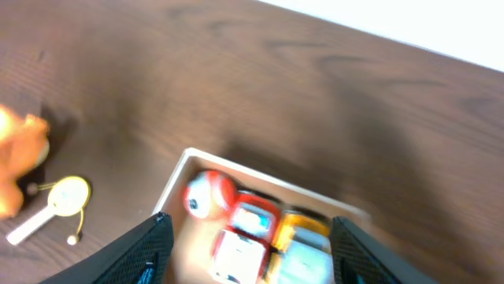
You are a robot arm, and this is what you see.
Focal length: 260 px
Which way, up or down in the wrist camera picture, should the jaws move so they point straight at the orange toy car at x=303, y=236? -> down
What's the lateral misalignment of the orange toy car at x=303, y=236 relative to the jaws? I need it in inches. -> right: 2.2
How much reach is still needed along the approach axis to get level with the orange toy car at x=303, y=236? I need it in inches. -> 5.0
